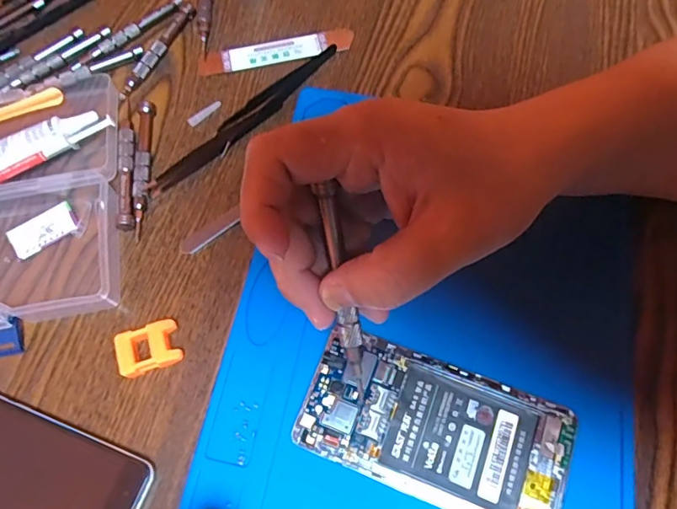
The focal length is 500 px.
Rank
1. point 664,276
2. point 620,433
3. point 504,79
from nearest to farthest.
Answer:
point 620,433 < point 664,276 < point 504,79

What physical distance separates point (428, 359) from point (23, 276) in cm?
25.6

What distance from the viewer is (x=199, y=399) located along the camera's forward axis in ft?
0.943

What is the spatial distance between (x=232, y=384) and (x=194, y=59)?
0.245 metres

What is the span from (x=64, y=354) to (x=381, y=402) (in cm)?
19.0

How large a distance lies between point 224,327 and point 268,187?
0.151 metres

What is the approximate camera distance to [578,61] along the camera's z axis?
1.220 ft

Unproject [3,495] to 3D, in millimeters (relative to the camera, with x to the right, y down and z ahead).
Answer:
(-175, 126, 263)

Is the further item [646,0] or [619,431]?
[646,0]

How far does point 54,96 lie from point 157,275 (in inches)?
6.45

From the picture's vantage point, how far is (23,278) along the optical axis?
318mm

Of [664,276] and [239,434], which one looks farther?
[664,276]

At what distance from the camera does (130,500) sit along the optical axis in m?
0.263

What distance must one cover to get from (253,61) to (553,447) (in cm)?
32.4

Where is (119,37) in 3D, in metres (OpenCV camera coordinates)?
(-0.166, -0.164, 0.379)

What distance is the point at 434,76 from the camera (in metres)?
0.368

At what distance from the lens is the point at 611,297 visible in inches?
12.00

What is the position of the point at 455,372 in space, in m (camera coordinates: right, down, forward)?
(0.066, 0.066, 0.282)

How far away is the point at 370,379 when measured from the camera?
27.8 centimetres

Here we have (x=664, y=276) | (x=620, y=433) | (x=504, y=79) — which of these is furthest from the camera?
(x=504, y=79)

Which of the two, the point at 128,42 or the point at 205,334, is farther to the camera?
the point at 128,42

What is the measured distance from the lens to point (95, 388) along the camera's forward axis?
0.291m

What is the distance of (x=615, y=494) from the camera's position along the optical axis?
0.262 m
